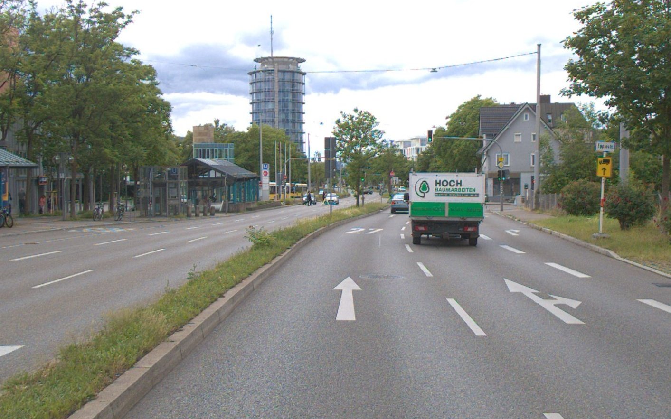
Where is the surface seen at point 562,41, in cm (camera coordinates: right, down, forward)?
(689, -484, 2292)

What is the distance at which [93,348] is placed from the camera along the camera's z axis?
659 cm

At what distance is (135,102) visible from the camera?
50636mm

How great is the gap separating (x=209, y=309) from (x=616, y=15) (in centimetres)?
1778

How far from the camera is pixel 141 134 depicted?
184ft

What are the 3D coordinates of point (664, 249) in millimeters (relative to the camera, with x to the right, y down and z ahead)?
(7825, 922, 18005)

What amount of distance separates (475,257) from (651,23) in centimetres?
842

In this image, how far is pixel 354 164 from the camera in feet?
185

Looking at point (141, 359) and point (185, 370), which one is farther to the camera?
point (185, 370)

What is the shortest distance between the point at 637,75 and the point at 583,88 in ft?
6.55

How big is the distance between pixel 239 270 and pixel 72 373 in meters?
6.97

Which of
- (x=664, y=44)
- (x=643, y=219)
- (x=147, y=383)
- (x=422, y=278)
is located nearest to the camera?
(x=147, y=383)

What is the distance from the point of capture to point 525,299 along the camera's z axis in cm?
1151

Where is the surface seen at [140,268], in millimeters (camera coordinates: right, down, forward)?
(-4140, 1203, 16528)

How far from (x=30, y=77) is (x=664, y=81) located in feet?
147

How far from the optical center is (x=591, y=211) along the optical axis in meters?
35.8

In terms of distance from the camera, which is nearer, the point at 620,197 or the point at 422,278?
the point at 422,278

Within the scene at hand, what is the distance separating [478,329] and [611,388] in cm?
269

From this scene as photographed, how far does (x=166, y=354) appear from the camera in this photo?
6.59m

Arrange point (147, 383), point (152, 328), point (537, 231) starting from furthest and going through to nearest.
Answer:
point (537, 231) → point (152, 328) → point (147, 383)

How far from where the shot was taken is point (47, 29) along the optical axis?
178ft

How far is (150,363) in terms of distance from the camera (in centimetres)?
627
